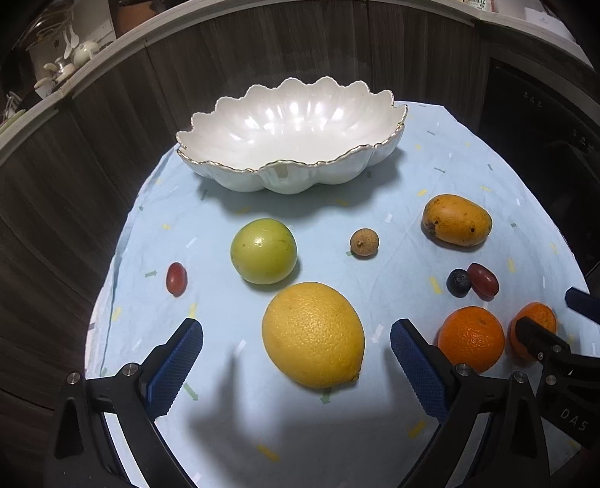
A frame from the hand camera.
So how far away from us is the spot at pixel <209, 187> in this picture? No need to be exact.
approximately 27 cm
Tell which is farther away: the spot at pixel <254, 323> or the spot at pixel <337, 178>.
the spot at pixel <337, 178>
Is the gap between the camera and the spot at pixel <192, 195> smaller than 18 cm?
nope
Depth reading at the spot at pixel <178, 163>? No need to be exact.
approximately 32 cm
Find the depth of the spot at pixel <342, 282>. No need to be exact.
approximately 17 cm
Can you tell how far the spot at pixel <368, 263> is from the camera? No need to be exact.
approximately 18 cm
